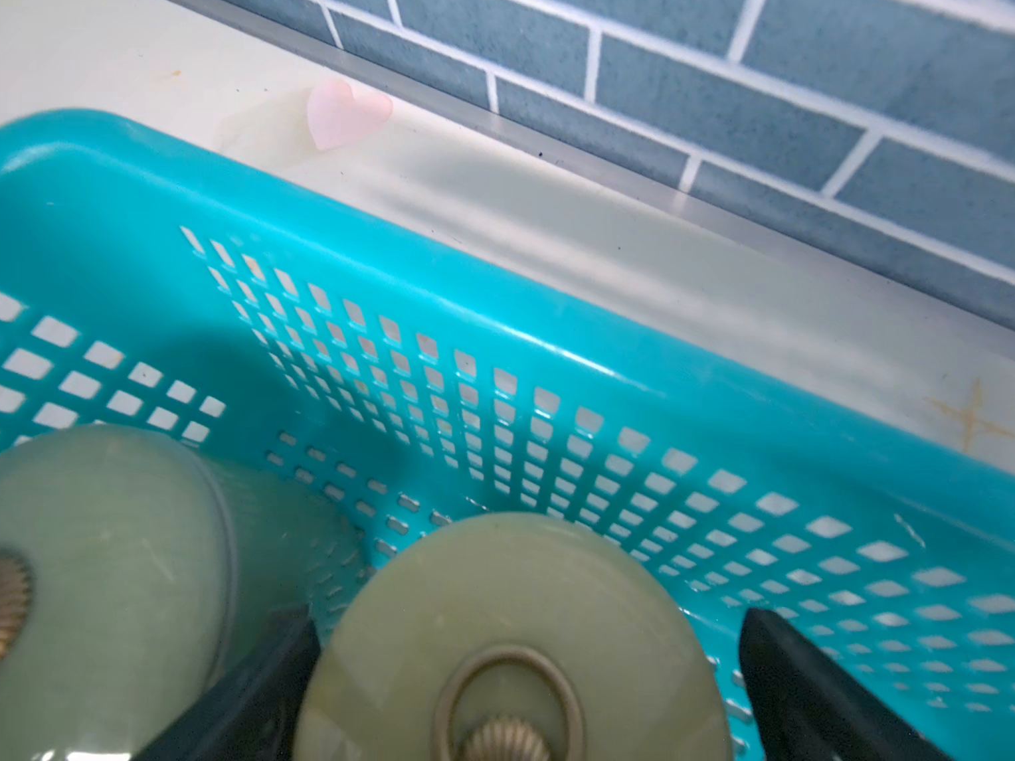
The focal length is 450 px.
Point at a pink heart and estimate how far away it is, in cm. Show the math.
Pixel: (349, 112)
Edge pixels: (306, 120), (390, 98)
Span in the image = √((390 − 306)² + (120 − 98)²) = 87 px
Real span ≈ 5.3 cm
Distance = focal length × real span ÷ span in the image = 450 × 5.3 ÷ 87 = 27.4 cm
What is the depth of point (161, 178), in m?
0.11
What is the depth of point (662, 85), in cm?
23.1
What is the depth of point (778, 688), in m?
0.09
